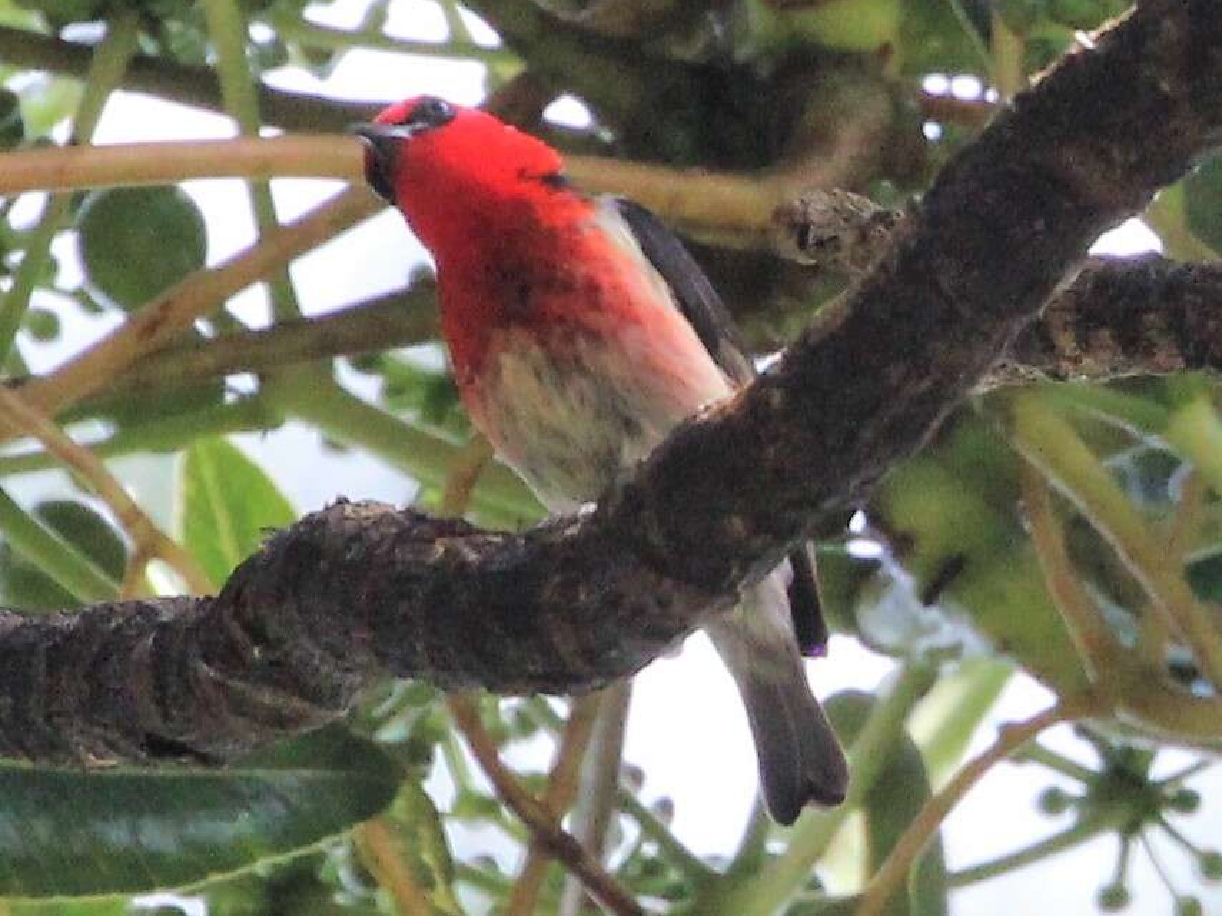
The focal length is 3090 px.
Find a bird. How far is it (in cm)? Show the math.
Pixel: (598, 371)
Edges: (427, 96), (844, 789)
Size in pixels = sqrt((844 - 427)^2 + (789 - 96)^2) = 809 px
True size ≈ 11.2 cm
Distance from the camera = focal length * true size / size in pixels = 3090 * 11.2 / 809 = 42.8 cm
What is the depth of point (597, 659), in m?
0.307
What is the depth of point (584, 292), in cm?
42.5
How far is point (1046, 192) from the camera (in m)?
0.270
